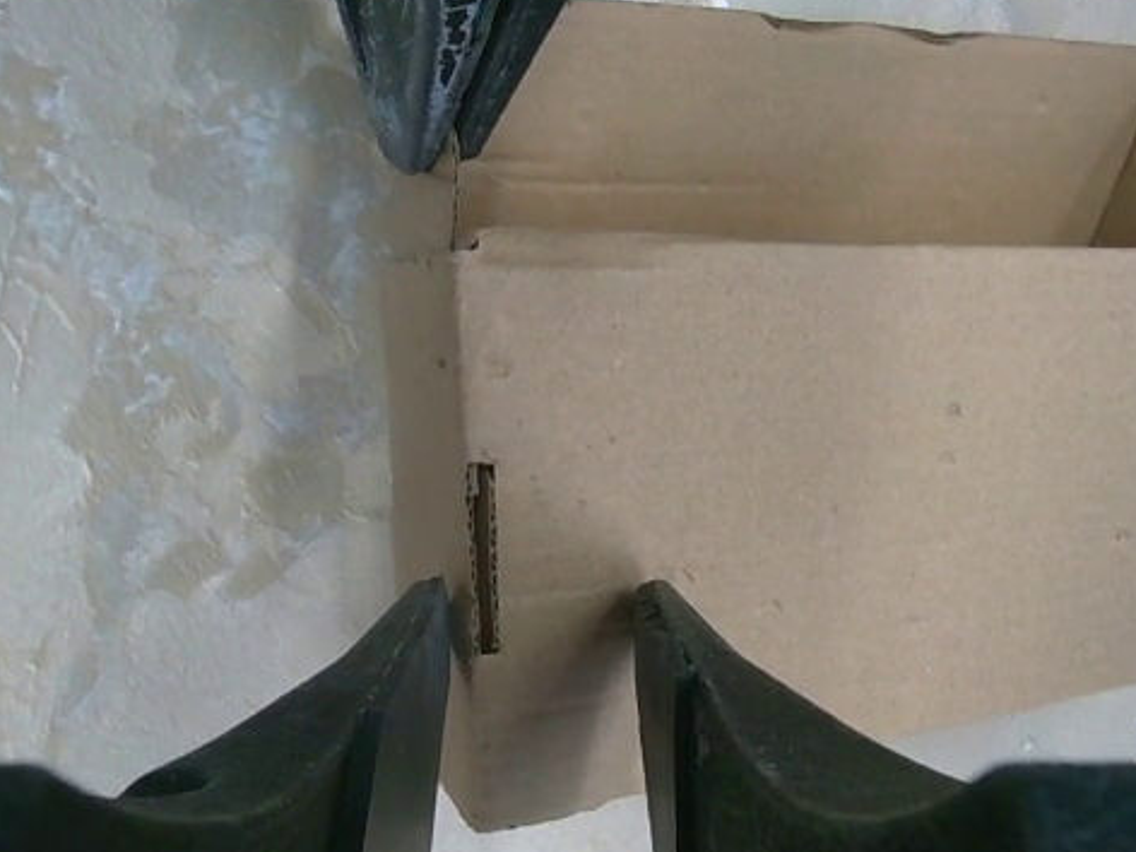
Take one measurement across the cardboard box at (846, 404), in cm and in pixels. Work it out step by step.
True size ≈ 14.0 cm
Endpoints: (760, 17), (918, 728)
Size in pixels = √((918 − 760)² + (728 − 17)²) = 728 px
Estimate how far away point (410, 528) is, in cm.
17.4
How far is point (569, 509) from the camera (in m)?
0.145
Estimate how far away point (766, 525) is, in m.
0.157
